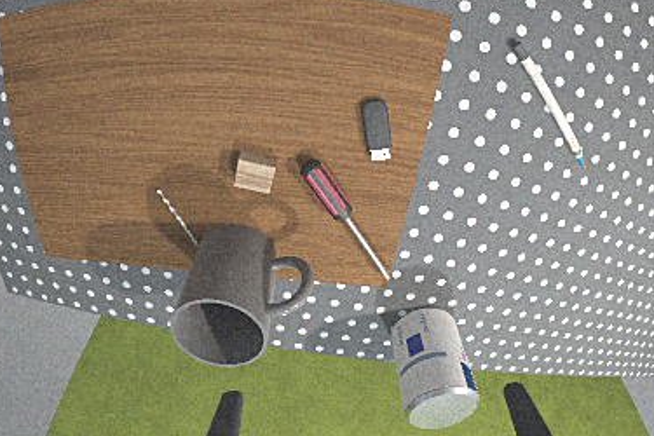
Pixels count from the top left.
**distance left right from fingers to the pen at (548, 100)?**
0.166 m to the right.

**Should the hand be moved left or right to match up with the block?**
Left.

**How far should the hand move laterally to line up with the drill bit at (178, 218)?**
0.143 m to the left.

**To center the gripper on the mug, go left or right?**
Left.

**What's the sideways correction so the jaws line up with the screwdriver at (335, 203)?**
0.005 m to the left.

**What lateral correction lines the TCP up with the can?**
0.085 m to the right.

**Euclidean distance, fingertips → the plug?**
~0.222 m.

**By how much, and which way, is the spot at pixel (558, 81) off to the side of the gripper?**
0.178 m to the right.

